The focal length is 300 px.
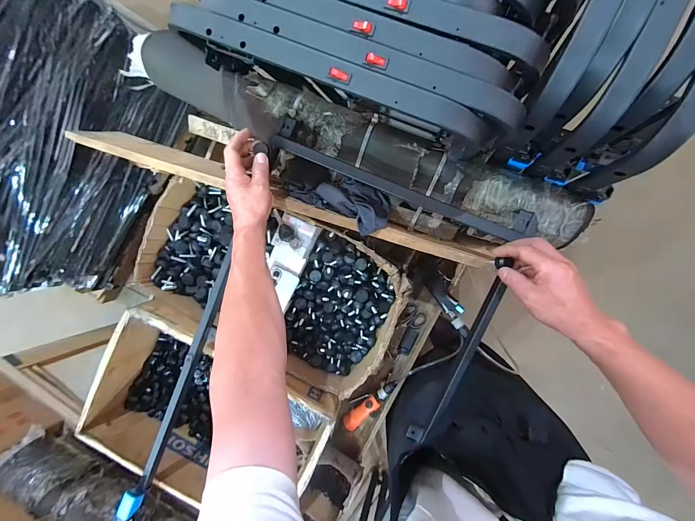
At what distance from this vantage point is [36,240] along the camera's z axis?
1.063 metres

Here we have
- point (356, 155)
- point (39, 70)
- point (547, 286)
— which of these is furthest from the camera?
point (39, 70)

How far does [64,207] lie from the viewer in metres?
1.080

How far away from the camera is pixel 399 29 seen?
0.359 metres

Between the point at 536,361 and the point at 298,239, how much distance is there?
1.369m

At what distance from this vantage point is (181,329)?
2.177 feet

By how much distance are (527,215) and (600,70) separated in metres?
0.212

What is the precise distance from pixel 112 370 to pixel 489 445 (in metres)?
0.804

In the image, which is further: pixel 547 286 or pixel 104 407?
pixel 104 407

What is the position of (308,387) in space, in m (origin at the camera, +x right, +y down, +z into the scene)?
(-0.086, 0.277, 0.650)

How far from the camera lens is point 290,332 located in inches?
28.68

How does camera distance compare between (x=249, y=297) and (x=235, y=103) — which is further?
(x=235, y=103)

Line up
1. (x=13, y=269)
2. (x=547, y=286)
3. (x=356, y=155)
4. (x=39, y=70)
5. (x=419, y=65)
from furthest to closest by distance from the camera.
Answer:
(x=13, y=269)
(x=39, y=70)
(x=356, y=155)
(x=547, y=286)
(x=419, y=65)

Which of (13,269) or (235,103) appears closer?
(235,103)

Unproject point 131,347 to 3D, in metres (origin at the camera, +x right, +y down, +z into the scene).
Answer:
(-0.528, 0.212, 0.733)

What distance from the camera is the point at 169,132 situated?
1.248 m

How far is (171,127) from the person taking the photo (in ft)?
4.088

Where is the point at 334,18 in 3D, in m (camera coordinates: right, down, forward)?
(-0.016, -0.298, 0.369)

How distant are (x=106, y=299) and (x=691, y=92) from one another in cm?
207.8

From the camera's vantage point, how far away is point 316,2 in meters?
0.371

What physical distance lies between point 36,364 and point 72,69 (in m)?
0.968

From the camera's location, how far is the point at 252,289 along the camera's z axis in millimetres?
451

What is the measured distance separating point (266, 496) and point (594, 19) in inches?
23.50
